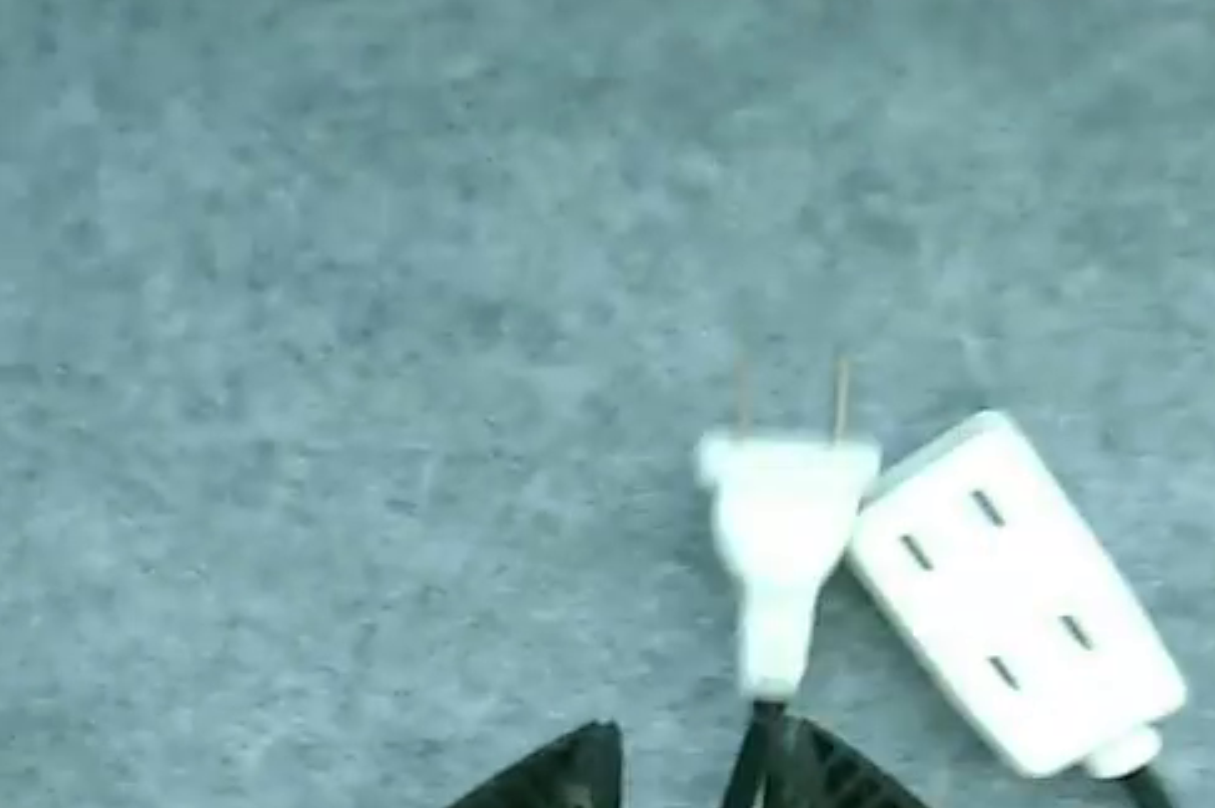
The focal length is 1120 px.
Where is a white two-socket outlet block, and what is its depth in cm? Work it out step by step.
Location: (976, 554)
Edge pixels: (909, 459), (1127, 772)
Size in pixels = √((1127 − 909)² + (772 − 459)²) = 381 px
True size ≈ 6.0 cm
Depth = focal length × true size / size in pixels = 1120 × 6.0 / 381 = 17.6 cm
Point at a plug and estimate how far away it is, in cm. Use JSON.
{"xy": [787, 492], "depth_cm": 17.5}
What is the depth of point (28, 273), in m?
0.18
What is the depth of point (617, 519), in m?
0.18
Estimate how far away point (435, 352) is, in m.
0.18
